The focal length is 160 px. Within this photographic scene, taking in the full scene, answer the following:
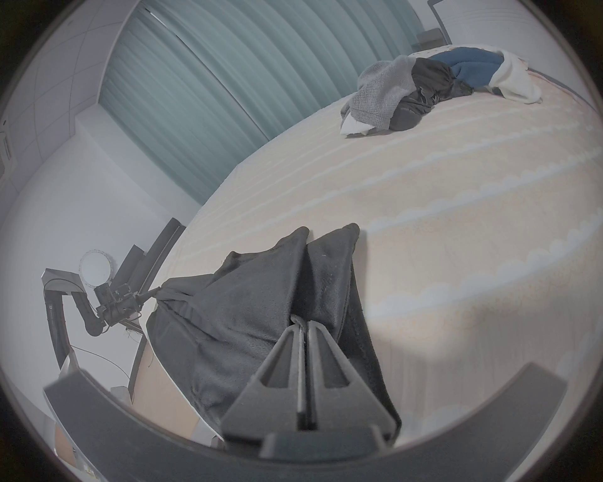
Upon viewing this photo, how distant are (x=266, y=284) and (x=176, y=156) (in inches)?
99.00

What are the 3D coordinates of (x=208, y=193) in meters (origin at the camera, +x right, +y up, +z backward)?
(-1.398, 0.720, -2.204)

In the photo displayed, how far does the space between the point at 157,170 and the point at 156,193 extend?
364mm

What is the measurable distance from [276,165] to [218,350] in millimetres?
507

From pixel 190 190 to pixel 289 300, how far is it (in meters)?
2.81

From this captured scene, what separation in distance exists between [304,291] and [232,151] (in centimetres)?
197.0

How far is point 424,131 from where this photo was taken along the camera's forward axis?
19.0 centimetres

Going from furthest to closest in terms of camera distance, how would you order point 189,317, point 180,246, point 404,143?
point 180,246 > point 189,317 > point 404,143

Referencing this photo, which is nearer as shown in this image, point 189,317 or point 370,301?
point 370,301

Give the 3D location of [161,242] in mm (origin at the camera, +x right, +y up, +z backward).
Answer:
(-1888, -22, -1786)

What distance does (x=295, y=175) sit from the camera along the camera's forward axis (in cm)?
34.8

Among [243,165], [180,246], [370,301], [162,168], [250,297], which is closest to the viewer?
[370,301]

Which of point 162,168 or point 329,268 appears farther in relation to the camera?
point 162,168

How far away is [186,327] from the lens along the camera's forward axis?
21.0 cm

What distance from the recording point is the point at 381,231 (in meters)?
0.14

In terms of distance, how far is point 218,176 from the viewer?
1.93 metres

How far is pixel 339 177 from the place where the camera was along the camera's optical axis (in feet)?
0.79

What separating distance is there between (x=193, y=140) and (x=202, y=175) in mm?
526

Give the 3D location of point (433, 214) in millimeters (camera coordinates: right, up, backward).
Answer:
(117, 24, -119)

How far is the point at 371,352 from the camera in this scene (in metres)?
0.09

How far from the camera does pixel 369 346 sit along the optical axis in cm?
9.1

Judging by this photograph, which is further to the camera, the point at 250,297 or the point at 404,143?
the point at 404,143

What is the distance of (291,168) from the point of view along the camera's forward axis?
392 millimetres
